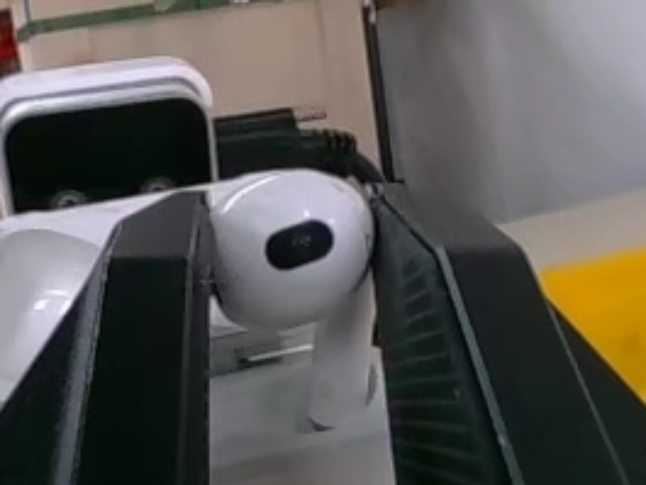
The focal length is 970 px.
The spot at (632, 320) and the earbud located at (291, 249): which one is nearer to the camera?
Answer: The earbud located at (291, 249) is closer to the camera.
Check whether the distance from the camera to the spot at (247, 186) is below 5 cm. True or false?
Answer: False.
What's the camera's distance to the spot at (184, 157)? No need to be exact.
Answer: Estimated at 21 cm.
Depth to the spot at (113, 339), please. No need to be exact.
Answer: Estimated at 7 cm.
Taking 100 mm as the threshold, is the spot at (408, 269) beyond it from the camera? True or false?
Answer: False.
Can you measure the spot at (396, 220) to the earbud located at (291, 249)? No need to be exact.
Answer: Looks like 1 cm.
